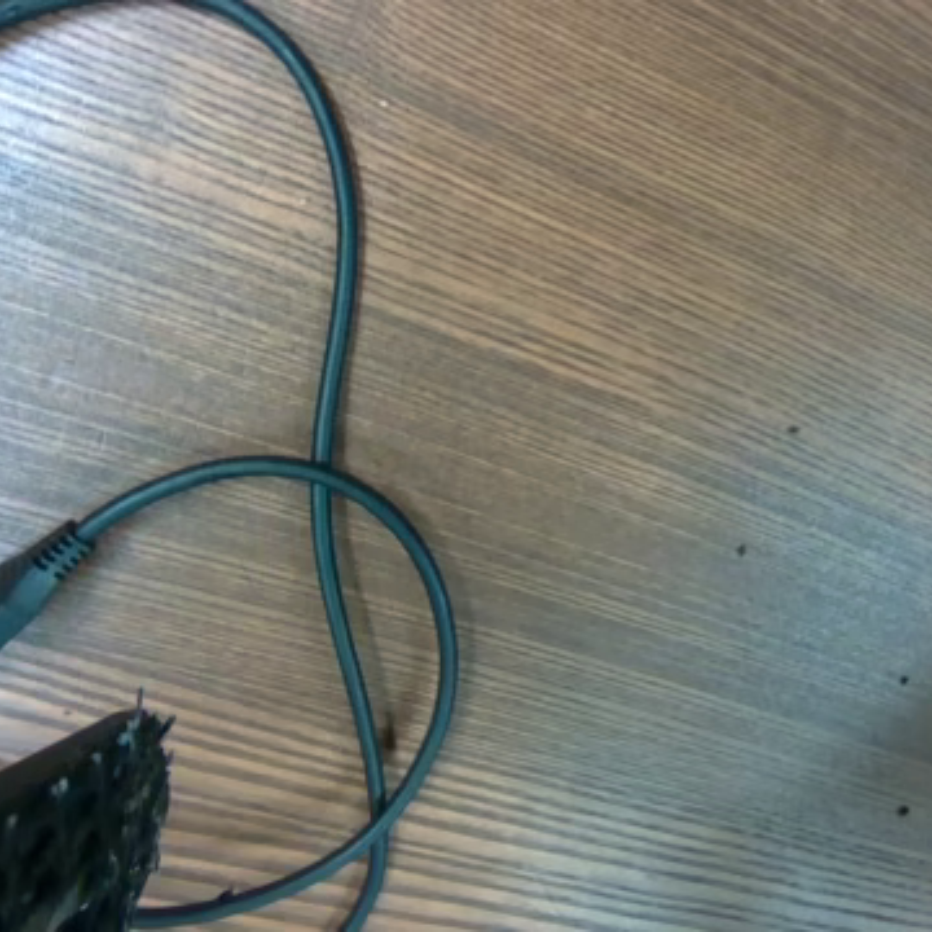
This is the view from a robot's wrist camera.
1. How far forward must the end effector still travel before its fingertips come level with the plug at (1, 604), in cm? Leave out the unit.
10.0
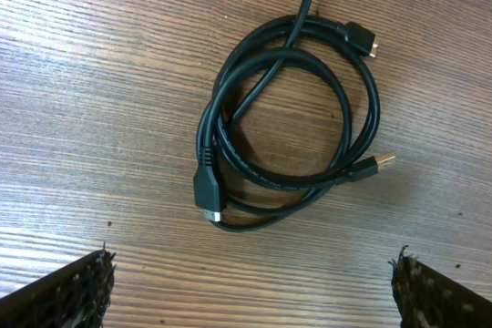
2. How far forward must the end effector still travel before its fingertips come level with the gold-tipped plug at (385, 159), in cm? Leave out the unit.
10.0
